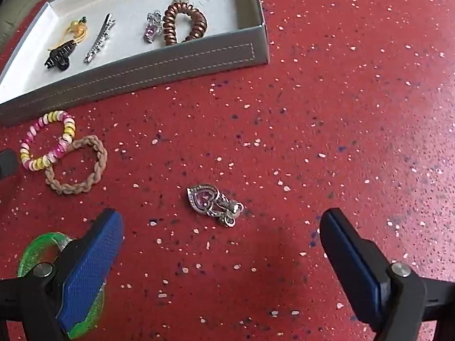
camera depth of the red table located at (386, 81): 17.2 cm
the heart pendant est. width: 1.6 cm
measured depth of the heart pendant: 15.3 cm
